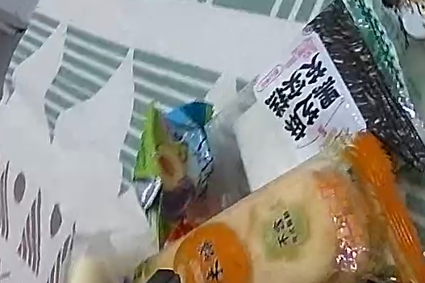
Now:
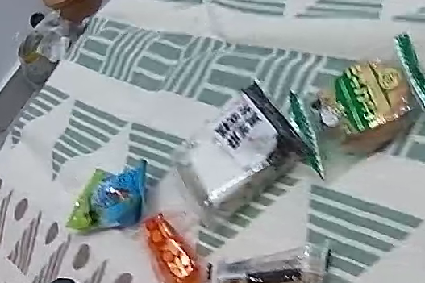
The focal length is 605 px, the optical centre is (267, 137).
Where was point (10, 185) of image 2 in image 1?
[6, 156]
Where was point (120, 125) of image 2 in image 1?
[121, 54]
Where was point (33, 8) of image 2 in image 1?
out of view
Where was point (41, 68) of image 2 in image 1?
out of view
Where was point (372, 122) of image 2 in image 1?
out of view
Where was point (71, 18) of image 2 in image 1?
out of view
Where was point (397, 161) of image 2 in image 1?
out of view
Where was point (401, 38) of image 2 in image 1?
out of view
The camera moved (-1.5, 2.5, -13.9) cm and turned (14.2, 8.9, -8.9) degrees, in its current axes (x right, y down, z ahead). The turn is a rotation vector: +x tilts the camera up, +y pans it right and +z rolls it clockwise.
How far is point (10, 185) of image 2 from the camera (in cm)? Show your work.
Same point in image 1: (6, 156)
Lens distortion: too large to triangulate
Estimated depth: about 44.9 cm
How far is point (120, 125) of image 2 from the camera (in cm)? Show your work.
Same point in image 1: (121, 54)
Lens distortion: small
Without the rotation = (121, 54) rotated by (-14.2, -8.9, 8.9) degrees = (22, 174)
Disparity in x = 22 - 120 = -98 px
Pixels from centre = 22 - 267 = -245 px
Depth = (focal length * move right - pixels from centre * move ahead) / disparity = (605 * (-1.5) - (-245) * (-13.9)) / (-98) = (-907.5 - 3405.5) / (-98) = -4313 / (-98) = 44.0 cm
